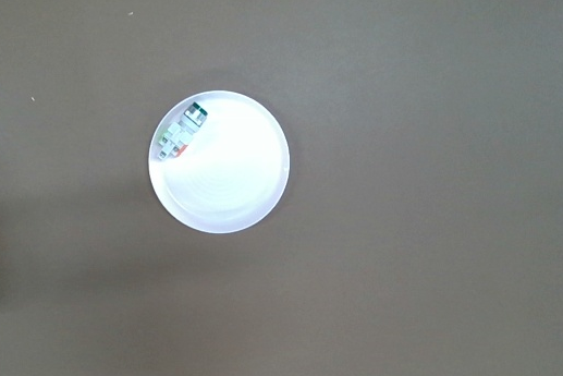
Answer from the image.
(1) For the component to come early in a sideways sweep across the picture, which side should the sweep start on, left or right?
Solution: left
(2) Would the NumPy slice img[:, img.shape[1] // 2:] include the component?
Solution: no
